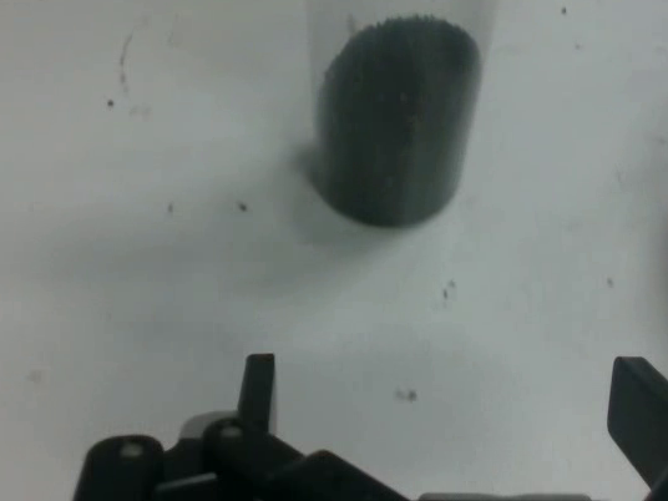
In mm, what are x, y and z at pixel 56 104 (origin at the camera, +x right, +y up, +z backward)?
(-134, 71, -363)

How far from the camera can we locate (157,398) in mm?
281

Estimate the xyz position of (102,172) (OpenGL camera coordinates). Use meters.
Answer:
(-0.105, 0.035, -0.340)

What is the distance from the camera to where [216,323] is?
0.298 m

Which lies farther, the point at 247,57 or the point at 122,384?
the point at 247,57

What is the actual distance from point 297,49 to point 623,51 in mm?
162

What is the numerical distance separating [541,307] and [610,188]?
0.229 ft

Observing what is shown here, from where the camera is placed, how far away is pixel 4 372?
11.30 inches

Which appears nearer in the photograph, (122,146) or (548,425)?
(548,425)

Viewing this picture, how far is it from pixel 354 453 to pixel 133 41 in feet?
0.793

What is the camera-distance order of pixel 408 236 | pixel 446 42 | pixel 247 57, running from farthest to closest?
1. pixel 247 57
2. pixel 408 236
3. pixel 446 42

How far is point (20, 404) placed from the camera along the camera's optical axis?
28.0 cm

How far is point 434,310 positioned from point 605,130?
0.126m

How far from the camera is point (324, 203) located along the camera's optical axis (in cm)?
32.9

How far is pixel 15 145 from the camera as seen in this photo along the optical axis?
0.349 metres

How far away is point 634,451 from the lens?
0.538ft

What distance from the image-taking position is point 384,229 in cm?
32.2

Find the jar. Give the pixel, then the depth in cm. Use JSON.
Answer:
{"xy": [399, 117], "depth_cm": 27.4}
